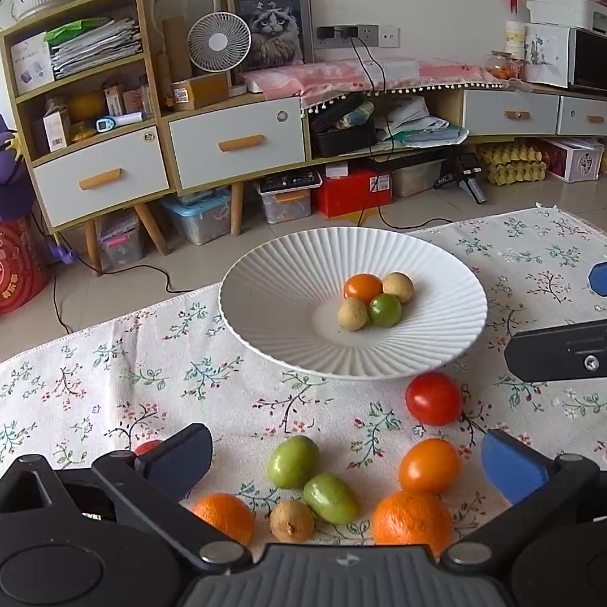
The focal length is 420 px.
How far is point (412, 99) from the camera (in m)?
1.18
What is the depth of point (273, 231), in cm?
120.6
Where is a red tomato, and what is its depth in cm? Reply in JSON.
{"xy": [433, 398], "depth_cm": 25.9}
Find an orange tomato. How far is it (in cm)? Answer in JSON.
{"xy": [427, 463], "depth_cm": 22.3}
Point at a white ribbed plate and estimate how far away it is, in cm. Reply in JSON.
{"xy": [269, 291], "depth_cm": 34.5}
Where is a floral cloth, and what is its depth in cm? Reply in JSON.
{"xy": [77, 363], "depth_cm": 33.7}
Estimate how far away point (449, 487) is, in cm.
23.7
